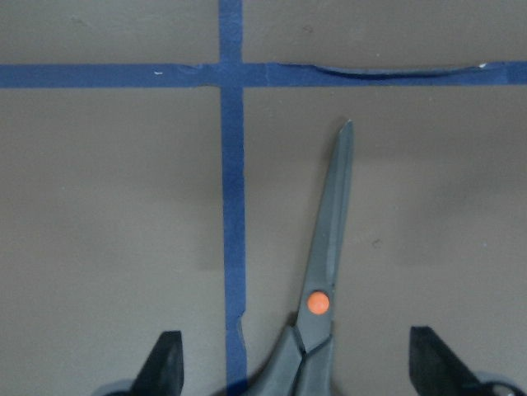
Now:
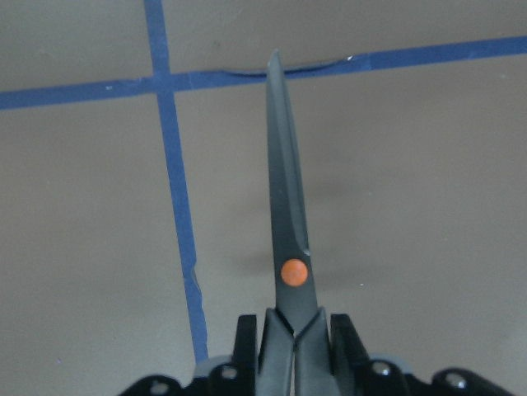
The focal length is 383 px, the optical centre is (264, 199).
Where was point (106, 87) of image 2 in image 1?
[155, 72]
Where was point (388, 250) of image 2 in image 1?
[496, 321]
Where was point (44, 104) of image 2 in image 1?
[70, 86]
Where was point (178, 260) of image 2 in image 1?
[221, 306]
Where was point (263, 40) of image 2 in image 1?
[371, 30]
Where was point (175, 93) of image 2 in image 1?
[245, 89]
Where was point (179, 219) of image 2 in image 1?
[229, 253]
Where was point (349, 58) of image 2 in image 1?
[481, 66]
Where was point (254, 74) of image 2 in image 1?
[352, 74]
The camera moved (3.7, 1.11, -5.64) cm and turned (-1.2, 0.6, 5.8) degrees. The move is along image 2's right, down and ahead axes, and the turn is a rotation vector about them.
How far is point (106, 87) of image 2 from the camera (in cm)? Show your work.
Same point in image 1: (155, 72)
Lens distortion: small
Without the rotation = (155, 72) rotated by (1.2, -0.6, -5.8) degrees = (137, 75)
Disparity in x = 137 − 106 = 31 px
Pixels from centre = 137 − 264 = -127 px
Depth = (focal length × move right − pixels from centre × move ahead) / disparity = (383 × 3.7 − (-127) × (-5.64)) / 31 = (1417.1 − 716.28) / 31 = 700.82 / 31 = 22.6 cm
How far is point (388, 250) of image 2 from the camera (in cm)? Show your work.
Same point in image 1: (496, 321)
Lens distortion: small
Without the rotation = (496, 321) rotated by (1.2, -0.6, -5.8) degrees = (500, 288)
Disparity in x = 500 − 388 = 112 px
Pixels from centre = 500 − 264 = 236 px
Depth = (focal length × move right − pixels from centre × move ahead) / disparity = (383 × 3.7 − 236 × (-5.64)) / 112 = (1417.1 − (-1331.04)) / 112 = 2748.14 / 112 = 24.5 cm
